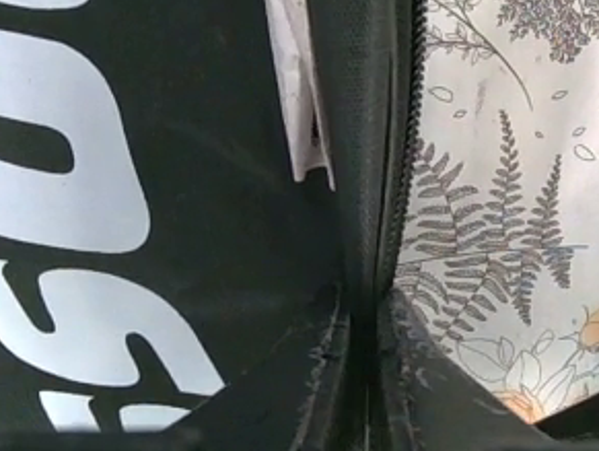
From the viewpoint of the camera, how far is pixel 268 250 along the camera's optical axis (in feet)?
0.719

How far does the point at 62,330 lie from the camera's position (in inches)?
8.69

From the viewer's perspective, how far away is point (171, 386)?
236mm

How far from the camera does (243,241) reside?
0.218 m

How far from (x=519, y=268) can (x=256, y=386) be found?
19.3cm

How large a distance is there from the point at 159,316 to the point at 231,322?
20 mm

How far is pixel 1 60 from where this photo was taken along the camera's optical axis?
0.193 m

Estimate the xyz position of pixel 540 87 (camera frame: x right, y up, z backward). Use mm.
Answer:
(79, 45, -256)

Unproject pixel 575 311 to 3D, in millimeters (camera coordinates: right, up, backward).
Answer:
(100, -31, -285)

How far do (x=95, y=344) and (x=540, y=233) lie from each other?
0.149 m

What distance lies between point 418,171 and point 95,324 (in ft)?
0.347

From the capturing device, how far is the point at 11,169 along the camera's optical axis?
0.665 feet

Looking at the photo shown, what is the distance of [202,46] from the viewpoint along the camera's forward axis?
0.641 feet

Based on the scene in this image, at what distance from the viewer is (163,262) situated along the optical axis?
8.61 inches

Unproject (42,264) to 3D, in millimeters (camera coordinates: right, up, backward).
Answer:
(-66, -10, -213)

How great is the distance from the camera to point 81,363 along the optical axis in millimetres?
226

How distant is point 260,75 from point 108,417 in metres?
0.108

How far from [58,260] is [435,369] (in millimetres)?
137
